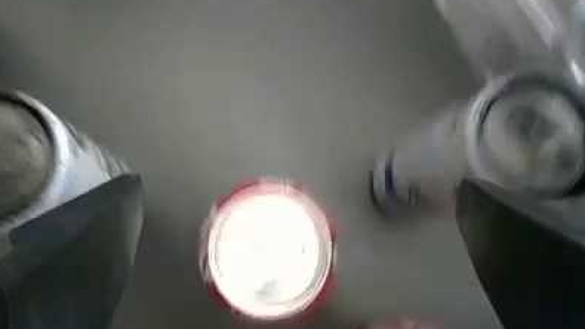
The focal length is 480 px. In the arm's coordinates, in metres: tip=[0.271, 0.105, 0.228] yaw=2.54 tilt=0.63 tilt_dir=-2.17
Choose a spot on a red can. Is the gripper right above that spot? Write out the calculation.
Red can: at (267, 251)
Going straight down, the gripper lands at: (280, 213)
Error right in the image ~ -0.005 m
Error up in the image ~ -0.017 m
Image right, in the arm's axes = (cos(yaw), sin(yaw)) = (cos(2.54), sin(2.54)) = (-0.824, 0.566)
Image up, in the arm's axes = (-sin(yaw), cos(yaw)) = (-0.566, -0.824)
Move = error right * image right + error up * image up = -0.005 * (-0.824, 0.566) + (-0.017) * (-0.566, -0.824) = (0.014, 0.011) m
Goal = tip + move = (0.271, 0.105) + (0.014, 0.011) = (0.285, 0.116) m
Distance to move = sqrt(0.014**2 + 0.011**2) = 0.018 m
Lined up (within 0.02 m)? 0.018 < 0.02, so yes
